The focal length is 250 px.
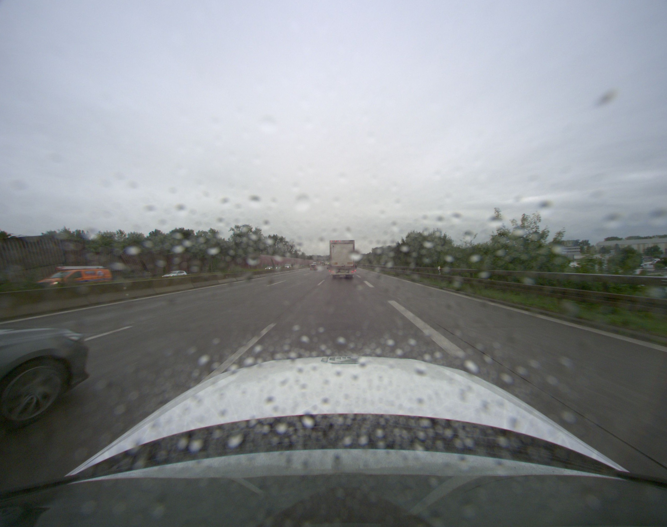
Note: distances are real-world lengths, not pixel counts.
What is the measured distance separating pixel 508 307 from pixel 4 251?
131 ft

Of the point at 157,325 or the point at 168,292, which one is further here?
the point at 168,292

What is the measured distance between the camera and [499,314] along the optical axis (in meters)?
7.32

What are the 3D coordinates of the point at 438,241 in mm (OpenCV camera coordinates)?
(14692, -2992, 36578)

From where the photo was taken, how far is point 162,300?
11.2m

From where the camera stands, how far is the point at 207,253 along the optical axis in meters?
68.2

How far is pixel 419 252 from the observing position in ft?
125

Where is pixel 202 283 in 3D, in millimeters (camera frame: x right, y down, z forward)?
(-9942, 1543, 18333)

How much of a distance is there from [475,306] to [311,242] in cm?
1800

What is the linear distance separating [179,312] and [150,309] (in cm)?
151

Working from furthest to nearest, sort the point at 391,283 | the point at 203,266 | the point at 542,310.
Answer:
1. the point at 203,266
2. the point at 391,283
3. the point at 542,310

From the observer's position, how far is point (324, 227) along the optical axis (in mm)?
24648

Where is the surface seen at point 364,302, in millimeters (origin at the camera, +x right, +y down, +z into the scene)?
(1027, 1554, 9611)

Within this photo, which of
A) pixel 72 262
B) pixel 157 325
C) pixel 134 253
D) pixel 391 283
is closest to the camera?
pixel 157 325

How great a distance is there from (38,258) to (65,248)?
9.69 ft

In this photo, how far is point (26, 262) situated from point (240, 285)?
2436 cm

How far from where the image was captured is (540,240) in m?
17.9

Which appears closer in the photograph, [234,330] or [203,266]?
[234,330]

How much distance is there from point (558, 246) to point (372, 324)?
57.2 ft

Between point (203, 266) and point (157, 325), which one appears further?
point (203, 266)

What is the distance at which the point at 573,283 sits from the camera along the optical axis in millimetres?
13567

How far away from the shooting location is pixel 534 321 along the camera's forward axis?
6.25m

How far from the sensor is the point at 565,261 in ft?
57.2
